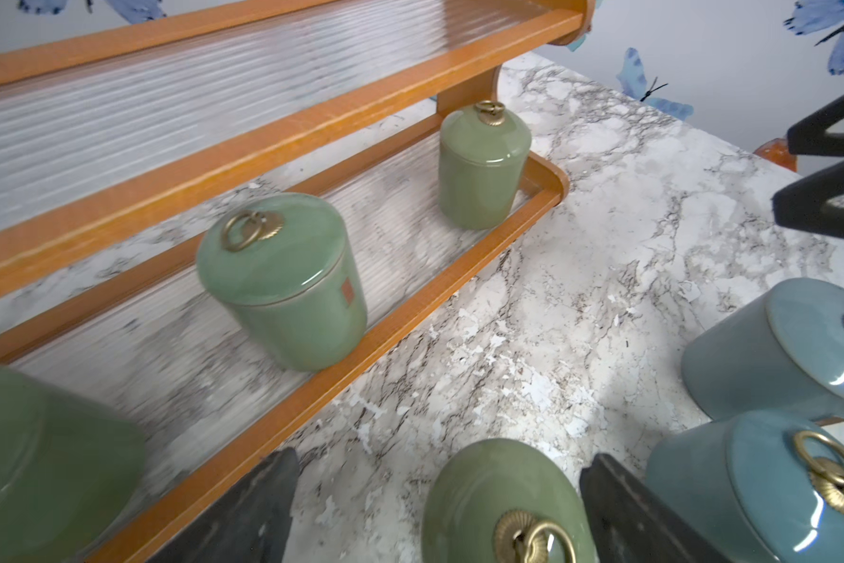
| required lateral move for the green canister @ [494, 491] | Right. |
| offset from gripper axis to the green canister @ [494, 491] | 2.5 cm right; 4.9 cm down. |
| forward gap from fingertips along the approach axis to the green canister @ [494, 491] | 2.3 cm. |
